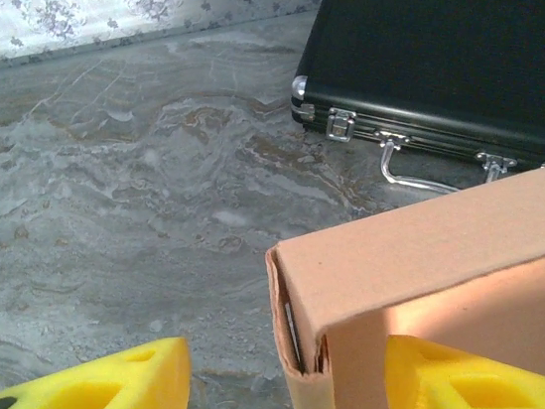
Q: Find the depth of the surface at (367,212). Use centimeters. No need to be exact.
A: approximately 36 cm
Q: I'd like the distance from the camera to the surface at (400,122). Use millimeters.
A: approximately 346 mm
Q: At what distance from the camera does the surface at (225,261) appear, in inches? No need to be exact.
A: approximately 14 in
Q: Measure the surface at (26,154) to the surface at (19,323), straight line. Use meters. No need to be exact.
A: approximately 0.18 m
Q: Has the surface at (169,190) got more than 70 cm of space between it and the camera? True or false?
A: false
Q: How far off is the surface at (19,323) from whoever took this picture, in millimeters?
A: approximately 332 mm
